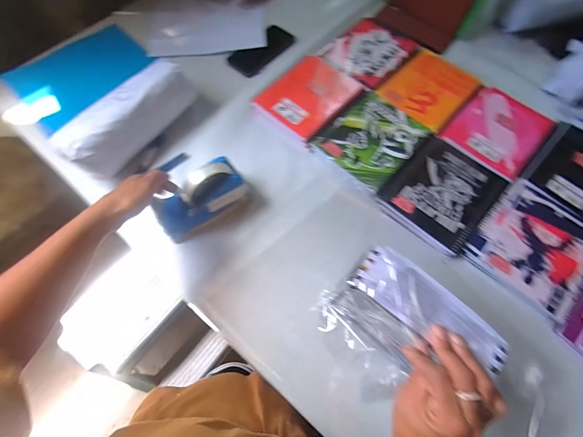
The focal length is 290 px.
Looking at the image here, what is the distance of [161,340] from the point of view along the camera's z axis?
117.7 centimetres

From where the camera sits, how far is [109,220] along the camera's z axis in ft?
1.145

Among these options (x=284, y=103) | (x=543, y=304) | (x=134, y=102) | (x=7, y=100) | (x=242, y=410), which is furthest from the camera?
(x=7, y=100)

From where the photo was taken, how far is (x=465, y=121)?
1.979 feet

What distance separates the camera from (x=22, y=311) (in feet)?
0.934

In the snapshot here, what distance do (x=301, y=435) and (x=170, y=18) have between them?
0.902m

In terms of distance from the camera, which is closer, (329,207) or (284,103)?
(329,207)

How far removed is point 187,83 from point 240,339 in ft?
1.612

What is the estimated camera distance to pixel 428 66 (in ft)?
2.147

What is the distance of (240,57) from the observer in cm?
68.7

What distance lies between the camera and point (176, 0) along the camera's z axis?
2.400 feet

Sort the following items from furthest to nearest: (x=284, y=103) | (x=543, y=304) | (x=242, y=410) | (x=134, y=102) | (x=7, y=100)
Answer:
(x=7, y=100) → (x=284, y=103) → (x=134, y=102) → (x=543, y=304) → (x=242, y=410)

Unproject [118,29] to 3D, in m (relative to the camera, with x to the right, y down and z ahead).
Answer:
(-0.416, -0.454, 0.696)

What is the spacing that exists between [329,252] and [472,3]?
0.674m

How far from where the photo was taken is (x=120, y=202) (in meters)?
0.358

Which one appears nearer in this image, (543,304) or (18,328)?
(18,328)

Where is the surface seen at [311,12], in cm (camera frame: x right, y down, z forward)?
(5.1, -53.2, 74.8)

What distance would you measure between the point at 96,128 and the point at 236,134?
0.240 m

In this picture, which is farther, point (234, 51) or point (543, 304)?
point (234, 51)

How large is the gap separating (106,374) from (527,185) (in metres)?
1.106

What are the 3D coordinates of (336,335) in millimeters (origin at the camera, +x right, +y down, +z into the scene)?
(70, 184, 457)

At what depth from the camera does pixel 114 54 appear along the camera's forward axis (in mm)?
687

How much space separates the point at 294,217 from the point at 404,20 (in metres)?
0.630
